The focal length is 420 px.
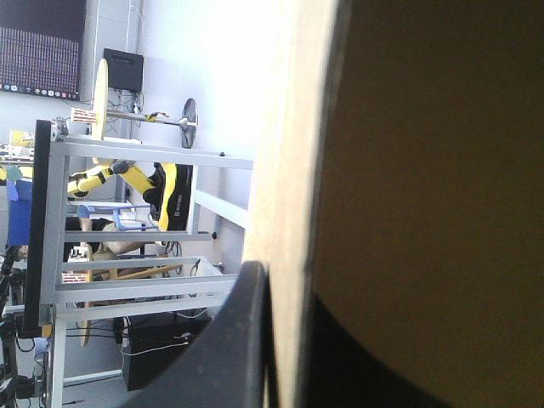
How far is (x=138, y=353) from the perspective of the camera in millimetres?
1582

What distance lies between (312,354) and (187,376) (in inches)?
0.83

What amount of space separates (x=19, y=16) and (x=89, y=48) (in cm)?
63.2

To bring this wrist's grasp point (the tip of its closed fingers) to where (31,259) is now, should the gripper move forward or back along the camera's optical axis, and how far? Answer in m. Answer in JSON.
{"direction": "forward", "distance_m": 1.012}

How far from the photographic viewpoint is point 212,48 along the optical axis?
245.3 centimetres

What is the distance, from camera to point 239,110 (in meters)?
2.057

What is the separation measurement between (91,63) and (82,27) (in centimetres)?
34.9

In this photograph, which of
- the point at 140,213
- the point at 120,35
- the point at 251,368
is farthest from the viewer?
the point at 120,35

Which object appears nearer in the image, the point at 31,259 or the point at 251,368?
the point at 251,368

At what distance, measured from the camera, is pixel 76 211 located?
2.991 metres

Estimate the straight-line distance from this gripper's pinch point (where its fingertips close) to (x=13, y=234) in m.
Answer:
1.478

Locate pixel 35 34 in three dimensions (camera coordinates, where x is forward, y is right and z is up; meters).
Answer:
(4.022, -2.206, 1.411)

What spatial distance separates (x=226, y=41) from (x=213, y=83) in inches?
9.70

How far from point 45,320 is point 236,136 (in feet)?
3.790

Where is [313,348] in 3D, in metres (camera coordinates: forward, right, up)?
(0.075, 0.008, -0.029)

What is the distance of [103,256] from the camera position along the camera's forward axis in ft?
8.487

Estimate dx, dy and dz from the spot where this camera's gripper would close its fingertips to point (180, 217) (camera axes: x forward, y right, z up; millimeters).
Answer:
(2351, -517, -169)

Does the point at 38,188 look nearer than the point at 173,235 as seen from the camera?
Yes

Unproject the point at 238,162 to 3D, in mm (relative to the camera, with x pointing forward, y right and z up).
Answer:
(1675, -120, 82)

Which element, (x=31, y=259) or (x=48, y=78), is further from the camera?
(x=48, y=78)

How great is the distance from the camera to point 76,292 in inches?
47.69

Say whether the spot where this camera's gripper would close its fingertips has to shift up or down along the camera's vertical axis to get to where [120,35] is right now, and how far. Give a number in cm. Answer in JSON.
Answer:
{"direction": "up", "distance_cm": 156.2}

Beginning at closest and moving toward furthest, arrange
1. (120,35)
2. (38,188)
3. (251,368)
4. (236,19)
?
1. (251,368)
2. (38,188)
3. (236,19)
4. (120,35)

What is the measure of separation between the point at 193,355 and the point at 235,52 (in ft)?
7.249

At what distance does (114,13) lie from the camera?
434.4 cm

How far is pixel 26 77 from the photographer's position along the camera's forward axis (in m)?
4.017

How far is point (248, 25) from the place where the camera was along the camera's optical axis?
2063 mm
